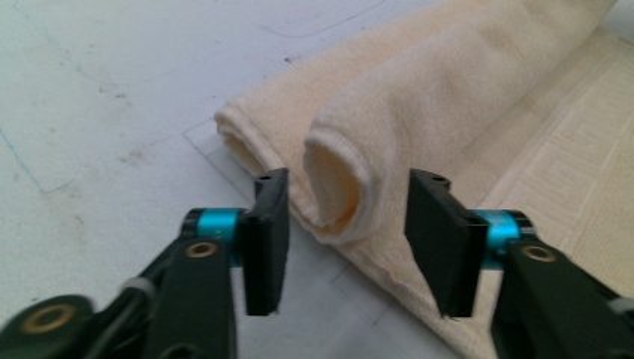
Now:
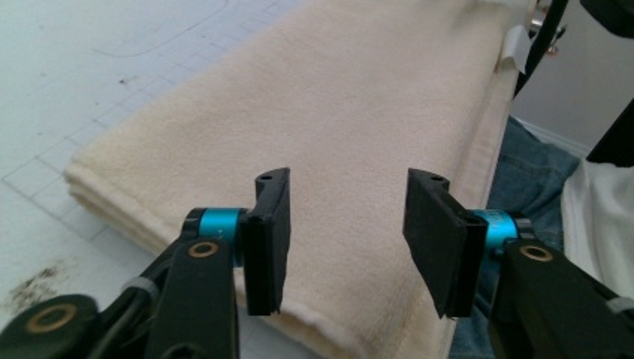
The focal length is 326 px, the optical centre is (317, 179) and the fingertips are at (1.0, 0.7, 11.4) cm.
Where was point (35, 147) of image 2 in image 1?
[210, 108]
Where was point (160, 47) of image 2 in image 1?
[322, 32]
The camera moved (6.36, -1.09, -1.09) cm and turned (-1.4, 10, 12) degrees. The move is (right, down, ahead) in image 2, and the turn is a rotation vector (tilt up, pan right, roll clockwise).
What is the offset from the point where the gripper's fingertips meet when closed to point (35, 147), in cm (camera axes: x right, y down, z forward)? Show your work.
Match in image 1: (210, 108)
Lens distortion: small
With the camera's turn undone = (210, 108) rotated by (1.4, -10, -12) degrees = (127, 126)
Parallax in x = 127 - 35 = 92 px
Pixels from centre = 127 - 317 = -190 px
Depth = (focal length × move right - pixels from centre × move ahead) / parallax = (326 × 6.36 - (-190) × (-1.09)) / 92 = (2073.36 - 207.1) / 92 = 1866.26 / 92 = 20.3 cm
Right of the camera ≈ -17.8 cm
Down from the camera ≈ -2.0 cm
Offset = (right, down, depth) - fingertips = (-17.8, -2.0, 20.3) - (1.0, 0.7, 11.4) = (-18.8, -2.7, 8.9) cm
If I closed now, would that point be between the fingertips? no
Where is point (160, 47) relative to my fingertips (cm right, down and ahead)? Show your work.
Match in image 1: (322, 32)
Lens distortion: small
With the camera's turn undone = (322, 32) rotated by (1.4, -10, -12) degrees = (232, 27)
Parallax in x = 232 - 160 = 72 px
Pixels from centre = 232 - 317 = -85 px
Depth = (focal length × move right - pixels from centre × move ahead) / parallax = (326 × 6.36 - (-85) × (-1.09)) / 72 = (2073.36 - 92.65) / 72 = 1980.71 / 72 = 27.5 cm
Right of the camera ≈ -13.3 cm
Down from the camera ≈ -11.3 cm
Offset = (right, down, depth) - fingertips = (-13.3, -11.3, 27.5) - (1.0, 0.7, 11.4) = (-14.3, -12.0, 16.1) cm
If I closed now, would that point be between the fingertips? no
